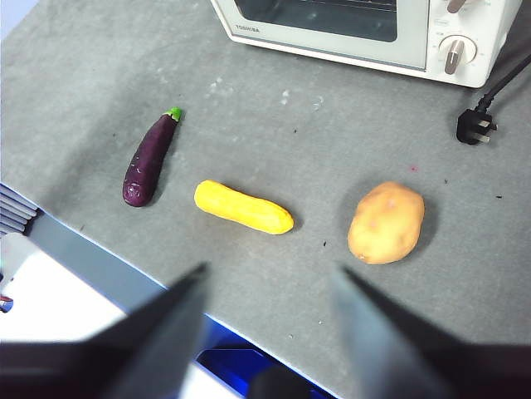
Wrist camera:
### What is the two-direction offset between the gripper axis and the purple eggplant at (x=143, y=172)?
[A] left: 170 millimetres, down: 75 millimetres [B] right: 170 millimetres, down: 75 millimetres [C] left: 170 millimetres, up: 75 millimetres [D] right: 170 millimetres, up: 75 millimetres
A

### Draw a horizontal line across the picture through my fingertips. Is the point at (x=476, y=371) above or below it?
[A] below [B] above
A

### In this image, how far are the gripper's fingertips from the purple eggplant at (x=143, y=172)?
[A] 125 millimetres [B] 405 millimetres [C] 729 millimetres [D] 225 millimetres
B

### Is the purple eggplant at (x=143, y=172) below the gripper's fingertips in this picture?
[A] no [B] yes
A

